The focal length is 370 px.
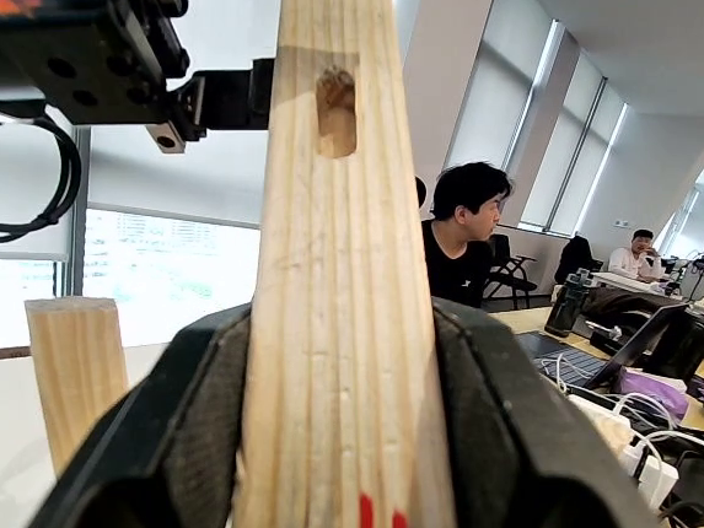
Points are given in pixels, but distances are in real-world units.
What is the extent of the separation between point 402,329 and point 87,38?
0.341 ft

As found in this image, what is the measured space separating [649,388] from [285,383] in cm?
103.1

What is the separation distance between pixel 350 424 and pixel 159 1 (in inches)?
5.73

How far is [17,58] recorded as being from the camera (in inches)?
3.78

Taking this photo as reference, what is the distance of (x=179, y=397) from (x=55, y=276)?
1.589 m

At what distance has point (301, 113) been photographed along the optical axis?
0.104 metres

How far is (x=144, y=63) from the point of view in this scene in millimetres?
109

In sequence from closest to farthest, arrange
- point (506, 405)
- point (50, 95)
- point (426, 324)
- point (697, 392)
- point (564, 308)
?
point (506, 405)
point (426, 324)
point (50, 95)
point (697, 392)
point (564, 308)

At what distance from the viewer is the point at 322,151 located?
0.338 feet

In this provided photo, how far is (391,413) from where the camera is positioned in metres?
0.071

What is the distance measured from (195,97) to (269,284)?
10.6 cm

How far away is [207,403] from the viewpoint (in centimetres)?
6.1

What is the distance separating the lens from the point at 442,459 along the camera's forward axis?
6.9 cm

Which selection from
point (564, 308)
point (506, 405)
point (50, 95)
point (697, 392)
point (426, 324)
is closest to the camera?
point (506, 405)

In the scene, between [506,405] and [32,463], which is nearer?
[506,405]

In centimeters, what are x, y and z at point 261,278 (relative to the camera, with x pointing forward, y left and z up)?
(8.4, 2.1, -0.3)

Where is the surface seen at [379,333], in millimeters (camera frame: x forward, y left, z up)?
(78, -6, -15)

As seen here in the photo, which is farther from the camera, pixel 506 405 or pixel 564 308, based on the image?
pixel 564 308

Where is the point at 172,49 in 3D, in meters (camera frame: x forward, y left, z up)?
(0.136, 0.064, 0.076)

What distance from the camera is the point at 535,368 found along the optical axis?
0.062 metres

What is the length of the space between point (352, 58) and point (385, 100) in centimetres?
1.9

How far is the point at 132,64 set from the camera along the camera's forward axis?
10.4 centimetres

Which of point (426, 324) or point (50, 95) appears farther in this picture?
point (50, 95)
